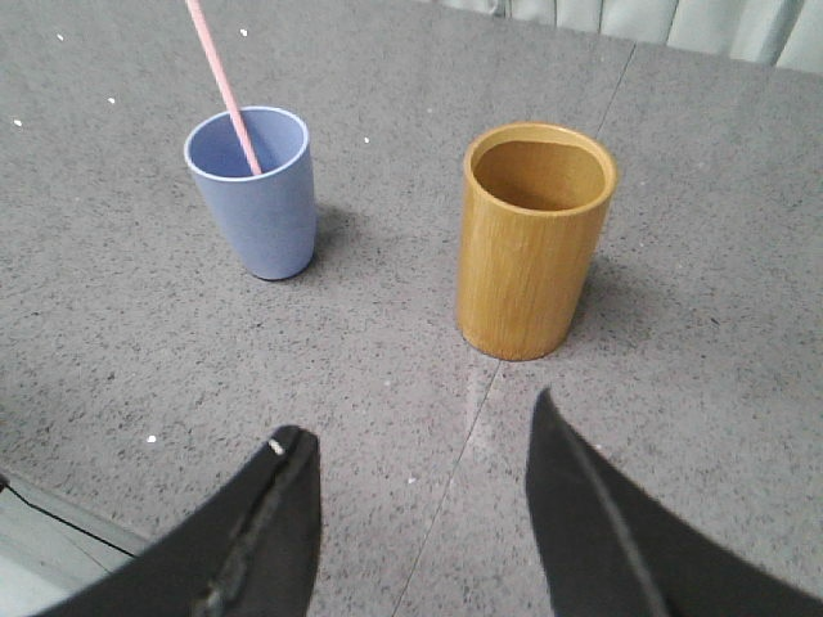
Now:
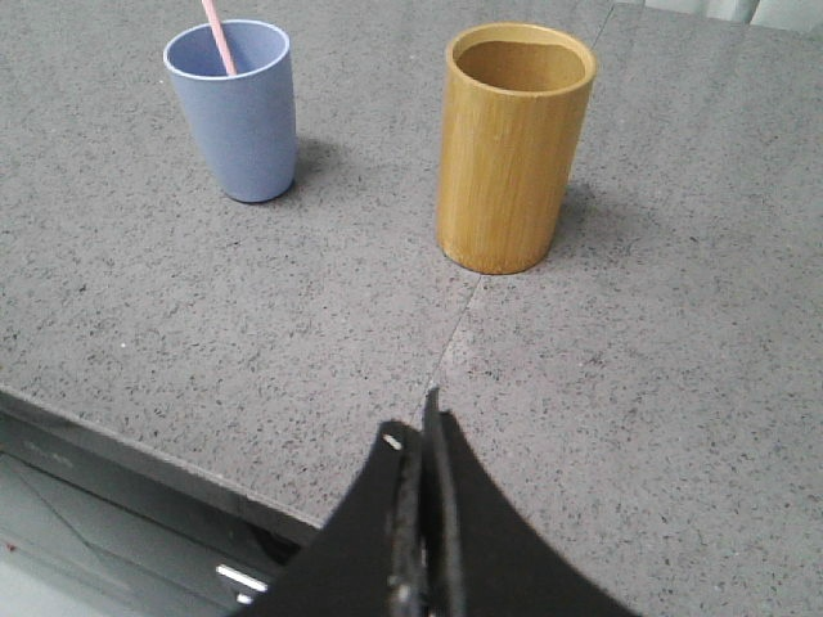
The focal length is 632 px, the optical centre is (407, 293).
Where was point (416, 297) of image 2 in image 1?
[435, 386]
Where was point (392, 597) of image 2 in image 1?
on the gripper
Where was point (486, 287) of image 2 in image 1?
[505, 375]
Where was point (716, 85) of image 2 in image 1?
[739, 140]
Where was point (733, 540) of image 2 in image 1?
out of view
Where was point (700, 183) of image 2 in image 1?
[720, 254]
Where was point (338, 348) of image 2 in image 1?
[360, 444]
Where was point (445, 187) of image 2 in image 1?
[464, 279]
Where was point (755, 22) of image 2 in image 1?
[781, 64]
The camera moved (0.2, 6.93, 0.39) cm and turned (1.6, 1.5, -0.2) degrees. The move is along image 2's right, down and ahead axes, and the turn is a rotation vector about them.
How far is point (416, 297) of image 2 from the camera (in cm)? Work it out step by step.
Same point in image 1: (435, 386)
Lens distortion: small
Corrected for the turn = (435, 386) rotated by (-1.6, -1.5, 0.2) degrees = (418, 404)
Disparity in y = 404 − 297 = 107 px
Pixels from centre = 404 − 293 = 111 px
Depth = (focal length × move down − pixels from centre × move ahead) ÷ disparity = (632 × 6.93 − 111 × 0.39) ÷ 107 = (4379.76 − 43.29) ÷ 107 = 4336.47 ÷ 107 = 40.5 cm
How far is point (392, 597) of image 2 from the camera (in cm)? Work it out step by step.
Same point in image 1: it moves with the camera, so can't triangulate
Depth by eye ≈ 6.5 cm
